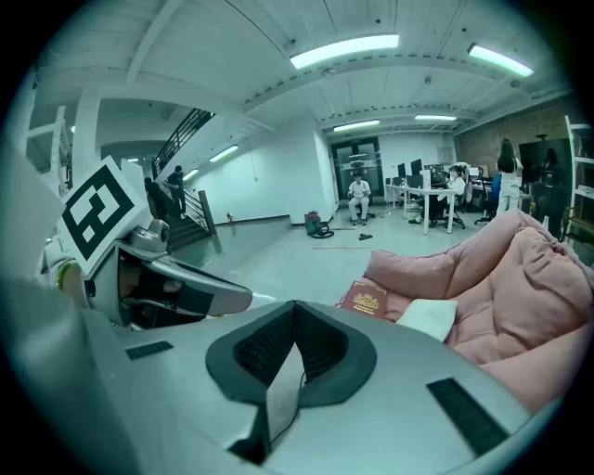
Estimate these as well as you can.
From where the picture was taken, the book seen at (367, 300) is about 0.5 metres away.
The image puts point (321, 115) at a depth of 2.9 metres.
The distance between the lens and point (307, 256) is 2.0 metres.
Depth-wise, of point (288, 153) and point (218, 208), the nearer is point (288, 153).
